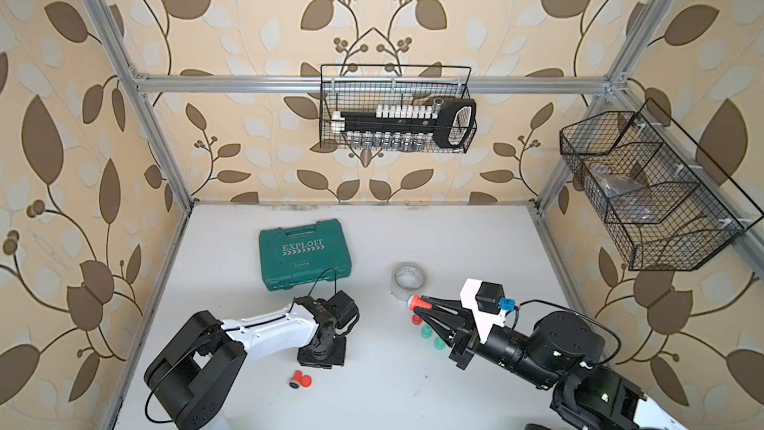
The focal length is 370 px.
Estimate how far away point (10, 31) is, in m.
0.62
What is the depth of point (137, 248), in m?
1.00
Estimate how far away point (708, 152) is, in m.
0.68
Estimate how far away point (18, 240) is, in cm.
63.4
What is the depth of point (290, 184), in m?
1.21
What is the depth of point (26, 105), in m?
0.65
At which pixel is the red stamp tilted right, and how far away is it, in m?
(294, 384), 0.849 m
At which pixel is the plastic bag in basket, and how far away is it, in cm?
(629, 200), 71.5 cm
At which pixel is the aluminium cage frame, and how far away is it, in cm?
(623, 85), 89.6 cm
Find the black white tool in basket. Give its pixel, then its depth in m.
(451, 124), 0.853 m
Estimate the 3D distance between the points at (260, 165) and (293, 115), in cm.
21.6
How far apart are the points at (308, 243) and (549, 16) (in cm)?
78.8
